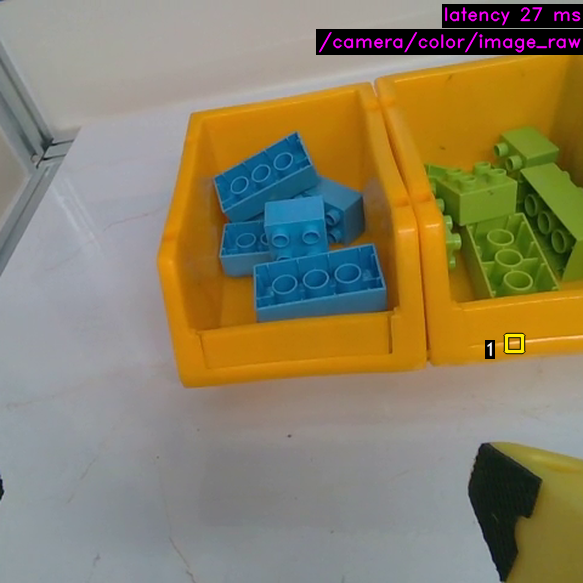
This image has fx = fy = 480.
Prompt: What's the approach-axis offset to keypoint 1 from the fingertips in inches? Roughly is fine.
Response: Around 4 inches

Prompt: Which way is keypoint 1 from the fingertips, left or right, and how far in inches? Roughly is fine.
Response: 5 inches to the right

